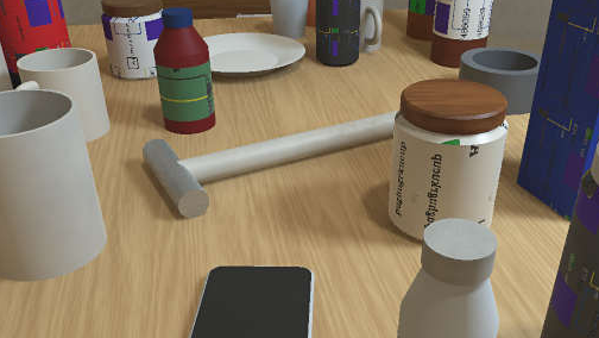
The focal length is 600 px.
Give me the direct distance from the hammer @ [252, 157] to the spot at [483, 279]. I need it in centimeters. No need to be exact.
35 centimetres.
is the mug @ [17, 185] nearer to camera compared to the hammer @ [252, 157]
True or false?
True.
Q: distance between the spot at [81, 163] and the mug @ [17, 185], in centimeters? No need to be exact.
5 centimetres.
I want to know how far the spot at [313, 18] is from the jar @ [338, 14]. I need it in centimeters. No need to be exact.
22 centimetres.
